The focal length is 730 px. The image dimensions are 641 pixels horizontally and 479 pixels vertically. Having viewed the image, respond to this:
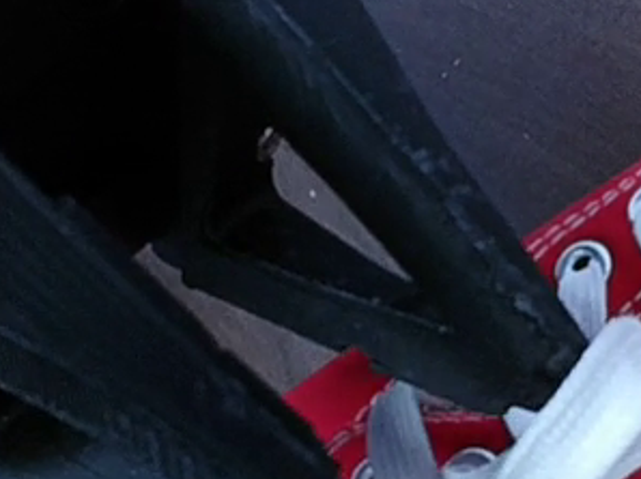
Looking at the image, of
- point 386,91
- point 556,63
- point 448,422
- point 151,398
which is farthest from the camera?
point 556,63

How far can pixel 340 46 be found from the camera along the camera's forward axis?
8.2cm

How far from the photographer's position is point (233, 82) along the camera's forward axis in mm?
94

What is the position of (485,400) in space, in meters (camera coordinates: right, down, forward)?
(0.021, 0.021, 0.091)

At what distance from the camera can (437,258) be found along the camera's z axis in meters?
0.082

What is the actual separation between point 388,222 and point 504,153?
0.120 meters

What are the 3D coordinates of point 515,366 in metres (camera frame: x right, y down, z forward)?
(0.023, 0.015, 0.084)

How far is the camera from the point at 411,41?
0.243 m

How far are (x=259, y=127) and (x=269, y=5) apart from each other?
2.8cm

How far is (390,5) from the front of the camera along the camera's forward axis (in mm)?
262

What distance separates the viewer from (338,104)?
0.266 ft

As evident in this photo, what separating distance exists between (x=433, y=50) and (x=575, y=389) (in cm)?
18.3

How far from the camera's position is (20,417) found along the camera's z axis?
0.289 ft

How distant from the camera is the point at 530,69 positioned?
201 millimetres

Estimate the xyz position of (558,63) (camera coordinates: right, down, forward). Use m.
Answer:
(0.066, -0.051, 0.195)

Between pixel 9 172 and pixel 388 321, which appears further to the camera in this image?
pixel 388 321

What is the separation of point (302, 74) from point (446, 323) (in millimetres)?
35

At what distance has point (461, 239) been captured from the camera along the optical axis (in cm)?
7.9

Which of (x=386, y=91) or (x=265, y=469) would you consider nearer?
(x=265, y=469)

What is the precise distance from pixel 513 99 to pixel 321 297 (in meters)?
0.122

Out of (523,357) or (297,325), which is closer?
(523,357)

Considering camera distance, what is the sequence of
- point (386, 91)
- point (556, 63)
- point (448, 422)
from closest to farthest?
point (386, 91) < point (448, 422) < point (556, 63)

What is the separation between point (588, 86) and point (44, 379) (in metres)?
0.166
